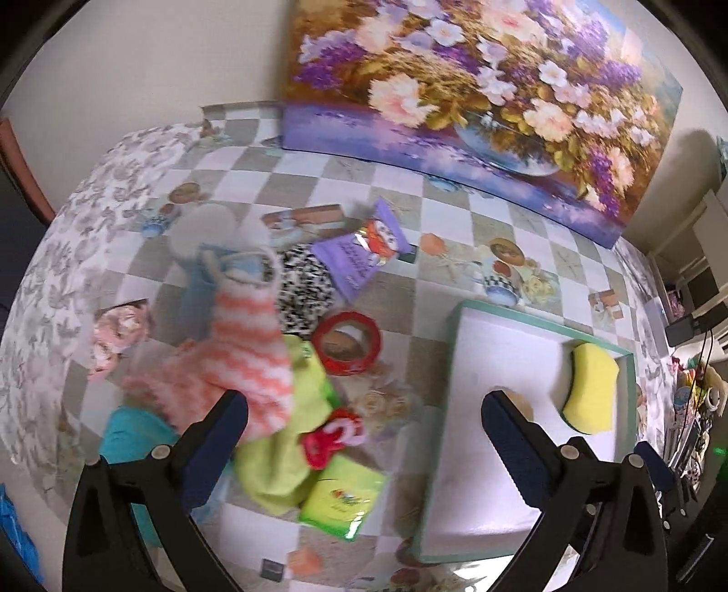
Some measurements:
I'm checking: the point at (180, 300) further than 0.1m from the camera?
Yep

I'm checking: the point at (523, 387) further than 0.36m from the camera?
Nope

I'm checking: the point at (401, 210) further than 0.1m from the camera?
Yep

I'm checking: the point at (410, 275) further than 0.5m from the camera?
Nope

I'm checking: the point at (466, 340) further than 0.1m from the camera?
Yep

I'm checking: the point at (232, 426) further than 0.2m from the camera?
Nope

